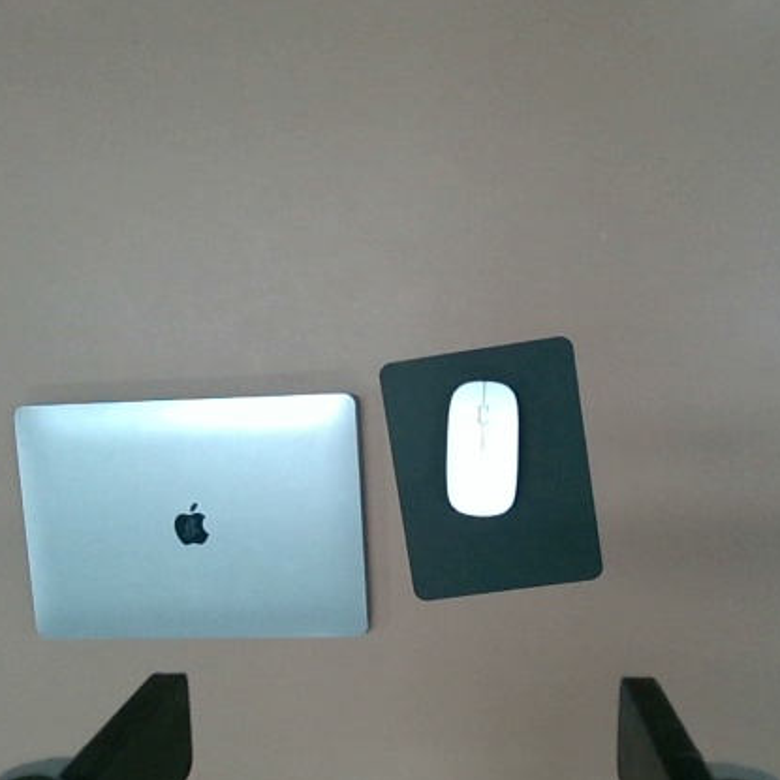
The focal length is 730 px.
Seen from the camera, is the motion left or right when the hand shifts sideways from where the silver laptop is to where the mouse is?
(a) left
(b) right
b
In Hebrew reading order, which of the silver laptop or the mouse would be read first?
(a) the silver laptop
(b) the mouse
b
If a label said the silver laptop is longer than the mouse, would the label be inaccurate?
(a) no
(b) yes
a
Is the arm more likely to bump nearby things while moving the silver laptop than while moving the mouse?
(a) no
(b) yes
b
